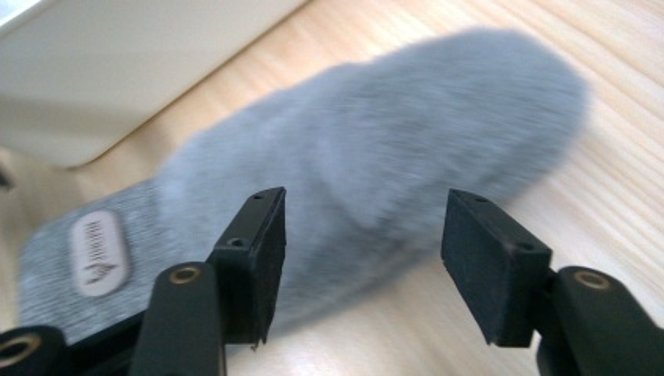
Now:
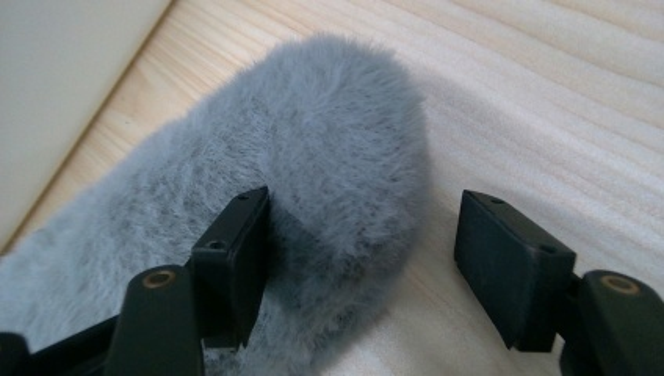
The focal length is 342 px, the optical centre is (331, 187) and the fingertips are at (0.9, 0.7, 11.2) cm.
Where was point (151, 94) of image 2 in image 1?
[299, 45]
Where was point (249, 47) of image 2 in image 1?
[394, 33]
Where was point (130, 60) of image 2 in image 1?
[284, 16]
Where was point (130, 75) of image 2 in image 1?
[282, 27]
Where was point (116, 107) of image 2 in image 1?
[265, 46]
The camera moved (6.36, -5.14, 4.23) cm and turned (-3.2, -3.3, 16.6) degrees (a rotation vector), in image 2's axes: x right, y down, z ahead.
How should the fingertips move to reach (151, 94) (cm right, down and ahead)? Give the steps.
Match in image 1: (299, 45)
Lens distortion: small
Corrected for the turn = (299, 45) rotated by (3.2, 3.3, -16.6) degrees = (275, 36)
Shift in x = 275 - 151 = 124 px
Pixels from centre = 275 - 331 = -56 px
Depth = (focal length * move right - pixels from centre * move ahead) / shift = (342 * 6.36 - (-56) * 4.23) / 124 = (2175.12 - (-236.88)) / 124 = 2412 / 124 = 19.5 cm
Right of the camera ≈ -10.4 cm
Down from the camera ≈ -5.4 cm
Offset = (right, down, depth) - fingertips = (-10.4, -5.4, 19.5) - (0.9, 0.7, 11.2) = (-11.3, -6.1, 8.3) cm
Between the fingers? no
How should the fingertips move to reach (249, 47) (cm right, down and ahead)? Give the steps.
Match in image 1: (394, 33)
Lens distortion: small
Corrected for the turn = (394, 33) rotated by (3.2, 3.3, -16.6) degrees = (365, -7)
Shift in x = 365 - 249 = 116 px
Pixels from centre = 365 - 331 = 34 px
Depth = (focal length * move right - pixels from centre * move ahead) / shift = (342 * 6.36 - 34 * 4.23) / 116 = (2175.12 - 143.82) / 116 = 2031.3 / 116 = 17.5 cm
Right of the camera = (x - centre x) * depth / focal length = (249 - 331) * 17.5 / 342 = -4.2 cm
Down from the camera = (y - centre y) * depth / focal length = (47 - 187) * 17.5 / 342 = -7.2 cm
Offset = (right, down, depth) - fingertips = (-4.2, -7.2, 17.5) - (0.9, 0.7, 11.2) = (-5.1, -7.9, 6.3) cm
Between the fingers? no
